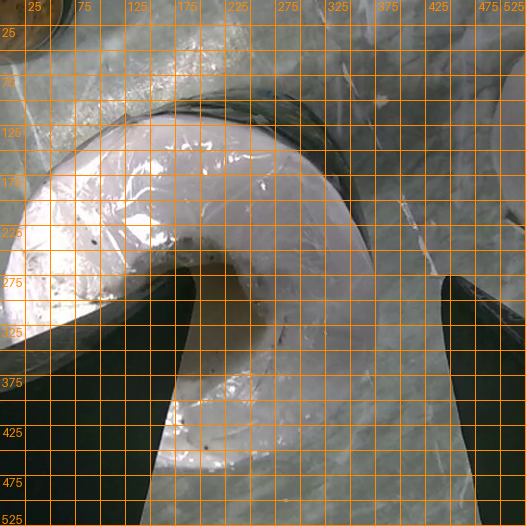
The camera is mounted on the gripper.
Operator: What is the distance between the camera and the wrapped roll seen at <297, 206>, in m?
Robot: I'd estimate 0.128 m.
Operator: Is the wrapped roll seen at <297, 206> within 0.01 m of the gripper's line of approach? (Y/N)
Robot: N
